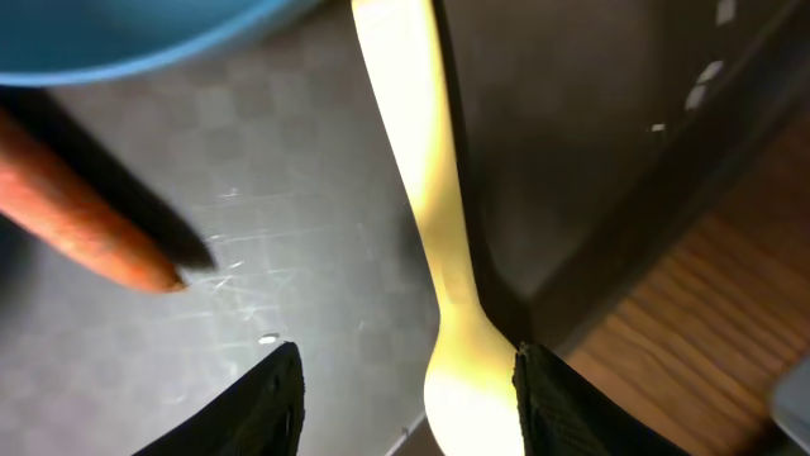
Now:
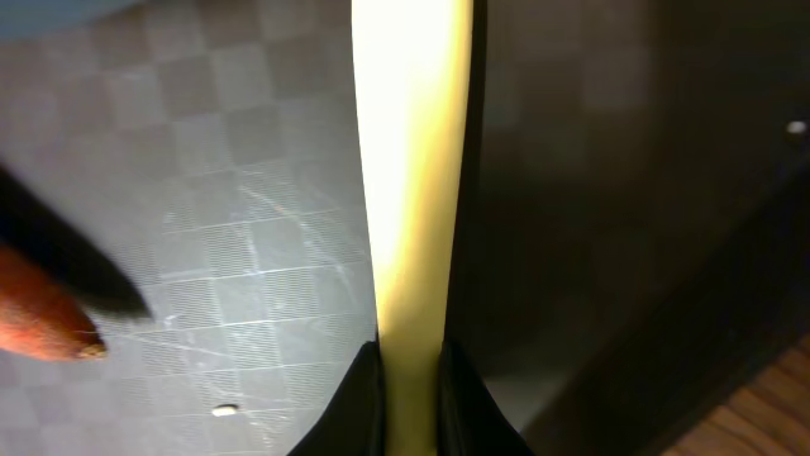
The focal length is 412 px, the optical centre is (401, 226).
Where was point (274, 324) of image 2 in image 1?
[307, 270]
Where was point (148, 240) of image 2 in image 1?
[217, 208]
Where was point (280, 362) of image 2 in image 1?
[312, 299]
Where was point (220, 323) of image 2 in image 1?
[267, 270]
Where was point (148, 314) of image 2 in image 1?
[214, 265]
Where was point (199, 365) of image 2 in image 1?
[250, 303]
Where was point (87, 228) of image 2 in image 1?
[172, 201]
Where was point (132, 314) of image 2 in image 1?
[202, 265]
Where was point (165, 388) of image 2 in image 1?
[224, 322]
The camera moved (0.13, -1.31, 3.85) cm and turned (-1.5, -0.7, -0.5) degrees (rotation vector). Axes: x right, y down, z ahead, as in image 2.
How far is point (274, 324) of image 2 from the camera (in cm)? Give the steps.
In image 1: (307, 270)
Lens distortion: small
Corrected for the turn = (307, 270) rotated by (1.5, 0.7, 0.5) degrees = (312, 258)
Shift in y = 258 - 324 = -66 px
Pixels from centre = 258 - 226 = 32 px
Depth = (focal length * move down - pixels from centre * move ahead) / shift = (412 * (-1.31) - 32 * 3.85) / (-66) = (-539.72 - 123.2) / (-66) = -662.92 / (-66) = 10.0 cm
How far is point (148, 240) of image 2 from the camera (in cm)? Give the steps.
In image 1: (217, 208)
Lens distortion: small
Corrected for the turn = (217, 208) rotated by (1.5, 0.7, 0.5) degrees = (223, 196)
Shift in x = 223 - 148 = 75 px
Pixels from centre = 223 - 401 = -178 px
Depth = (focal length * move right - pixels from centre * move ahead) / shift = (412 * 0.13 - (-178) * 3.85) / 75 = (53.56 - (-685.3)) / 75 = 738.86 / 75 = 9.9 cm
